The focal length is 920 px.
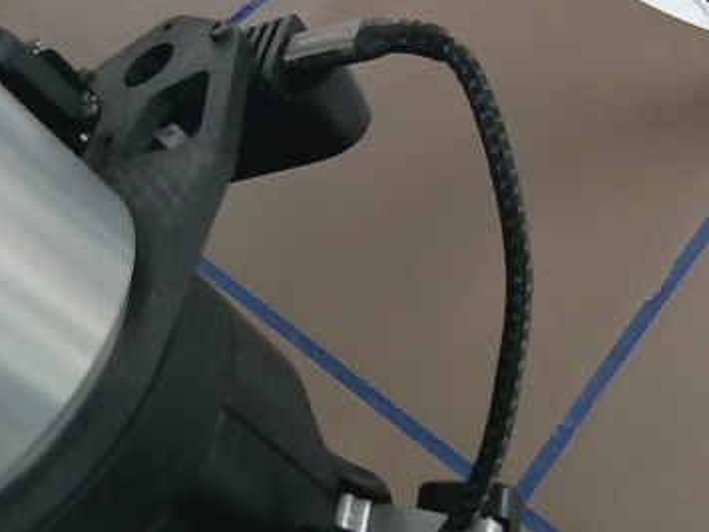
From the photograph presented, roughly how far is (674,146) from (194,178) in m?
0.55

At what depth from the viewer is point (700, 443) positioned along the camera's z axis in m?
0.54

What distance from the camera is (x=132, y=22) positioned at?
2.475 feet

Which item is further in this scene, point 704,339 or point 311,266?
point 311,266

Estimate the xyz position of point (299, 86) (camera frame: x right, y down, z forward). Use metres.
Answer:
(-0.013, -0.043, 0.221)

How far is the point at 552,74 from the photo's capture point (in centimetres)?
69.9

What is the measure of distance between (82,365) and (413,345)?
0.44 metres

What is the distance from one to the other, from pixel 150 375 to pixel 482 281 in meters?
0.46

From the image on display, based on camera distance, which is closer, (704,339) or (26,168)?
(26,168)

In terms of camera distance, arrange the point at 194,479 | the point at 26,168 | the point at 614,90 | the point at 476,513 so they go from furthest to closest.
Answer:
the point at 614,90 → the point at 476,513 → the point at 194,479 → the point at 26,168

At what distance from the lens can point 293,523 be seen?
0.704 feet

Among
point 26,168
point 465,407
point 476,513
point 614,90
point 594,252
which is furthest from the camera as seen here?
point 614,90

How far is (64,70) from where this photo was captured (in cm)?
21.5

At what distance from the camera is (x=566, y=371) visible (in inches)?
22.53

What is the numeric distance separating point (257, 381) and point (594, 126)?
520 millimetres

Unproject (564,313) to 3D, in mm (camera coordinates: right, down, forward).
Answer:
(135, 30, 592)

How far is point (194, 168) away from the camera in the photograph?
0.607ft

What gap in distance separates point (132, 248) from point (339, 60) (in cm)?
7.1

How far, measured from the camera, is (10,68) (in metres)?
0.20

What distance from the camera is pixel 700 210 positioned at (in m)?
0.63

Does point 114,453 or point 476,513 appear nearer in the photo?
point 114,453

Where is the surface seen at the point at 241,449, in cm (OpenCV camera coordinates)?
(-2.3, 3.8, 19.8)

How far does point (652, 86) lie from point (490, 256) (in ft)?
0.65
